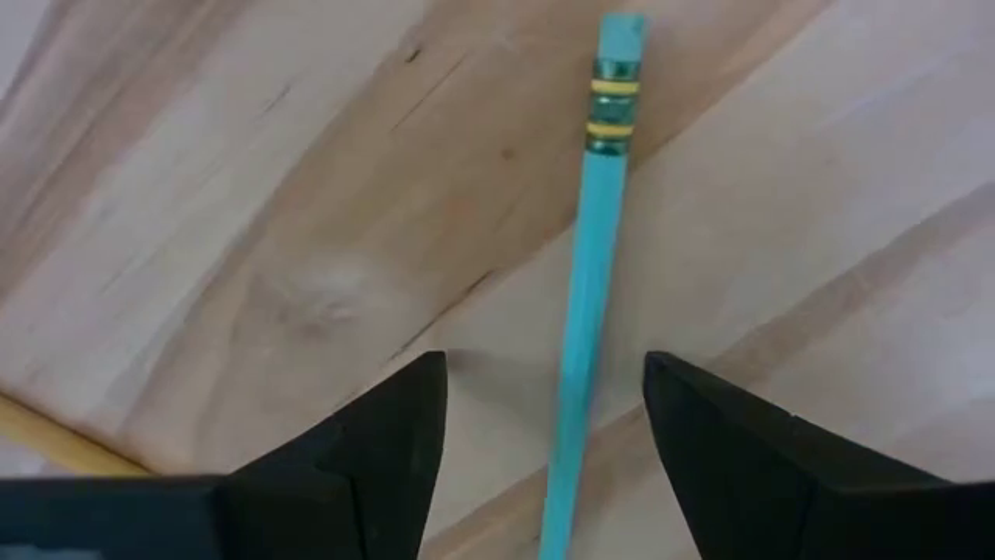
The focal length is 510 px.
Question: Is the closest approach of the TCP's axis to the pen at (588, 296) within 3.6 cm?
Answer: Yep.

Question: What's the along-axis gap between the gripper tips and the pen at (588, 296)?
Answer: 0.005 m.

